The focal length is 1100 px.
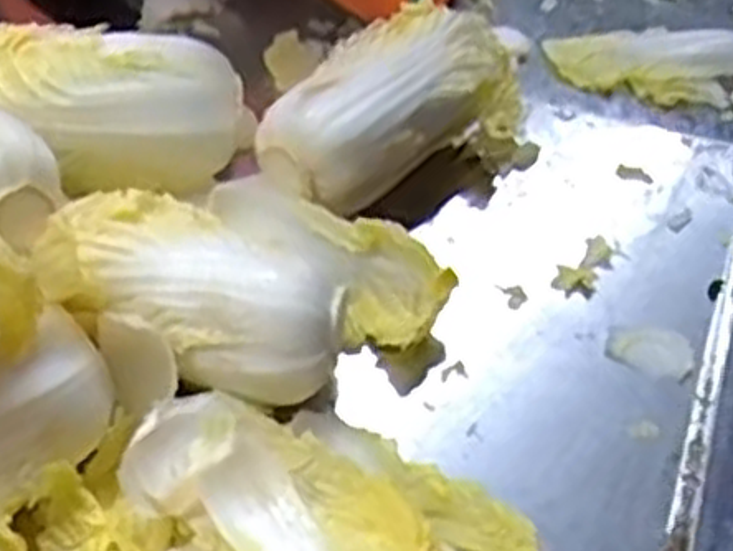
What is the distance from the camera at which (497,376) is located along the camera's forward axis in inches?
20.39

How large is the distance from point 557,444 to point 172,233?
196 mm

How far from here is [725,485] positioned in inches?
18.59

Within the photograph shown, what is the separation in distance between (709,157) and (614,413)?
0.183 meters

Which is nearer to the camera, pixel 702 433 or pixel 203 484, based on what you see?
pixel 203 484

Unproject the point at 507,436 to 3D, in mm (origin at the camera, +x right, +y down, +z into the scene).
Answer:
(63, 72, 499)

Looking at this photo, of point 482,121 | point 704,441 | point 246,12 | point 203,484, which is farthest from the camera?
point 246,12

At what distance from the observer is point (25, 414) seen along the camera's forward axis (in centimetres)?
42.2

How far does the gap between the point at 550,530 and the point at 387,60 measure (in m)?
0.238

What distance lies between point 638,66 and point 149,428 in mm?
370

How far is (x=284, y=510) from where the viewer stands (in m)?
0.442

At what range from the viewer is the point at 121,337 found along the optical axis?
0.448 meters

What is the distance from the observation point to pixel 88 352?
0.443 meters

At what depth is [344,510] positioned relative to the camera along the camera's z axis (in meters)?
0.449

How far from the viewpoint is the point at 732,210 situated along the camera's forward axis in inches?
23.18

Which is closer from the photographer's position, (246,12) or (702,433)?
(702,433)

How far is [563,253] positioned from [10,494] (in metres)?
0.295

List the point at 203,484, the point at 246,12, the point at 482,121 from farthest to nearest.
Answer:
1. the point at 246,12
2. the point at 482,121
3. the point at 203,484

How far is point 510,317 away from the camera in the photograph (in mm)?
545

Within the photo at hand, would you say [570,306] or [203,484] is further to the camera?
[570,306]

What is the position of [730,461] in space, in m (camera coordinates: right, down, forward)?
(0.157, 0.080, 0.480)

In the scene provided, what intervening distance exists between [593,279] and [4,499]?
30.1cm

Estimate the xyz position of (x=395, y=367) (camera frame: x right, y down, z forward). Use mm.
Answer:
(14, 43, 524)
